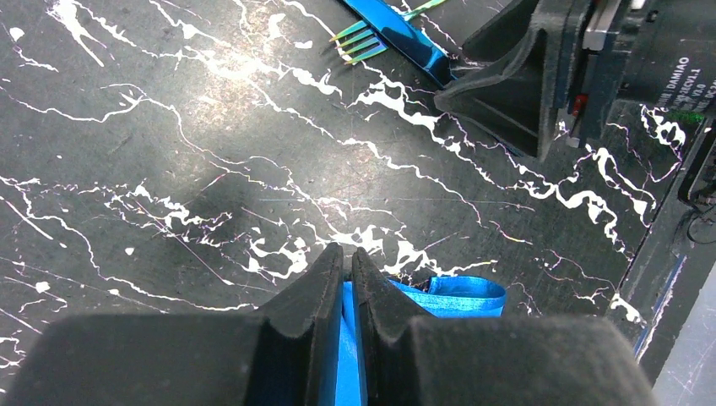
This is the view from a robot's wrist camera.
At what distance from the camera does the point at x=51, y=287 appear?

approximately 20.8 cm

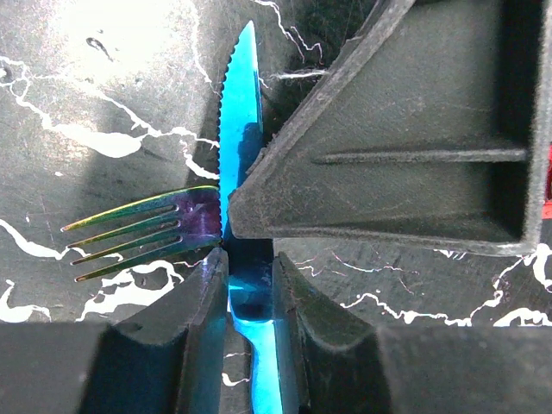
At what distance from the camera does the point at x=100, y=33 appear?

approximately 11.6 cm

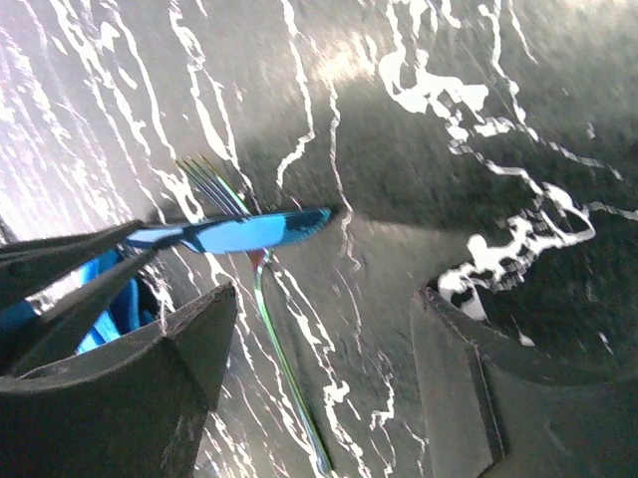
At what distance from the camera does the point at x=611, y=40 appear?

approximately 8.4 cm

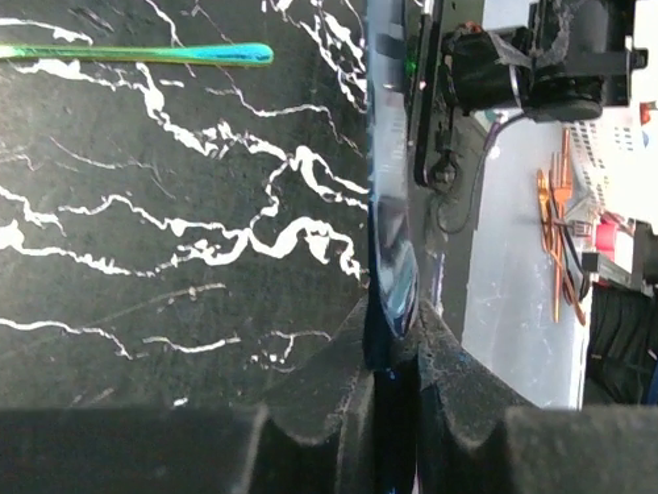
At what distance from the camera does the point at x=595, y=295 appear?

approximately 101.2 cm

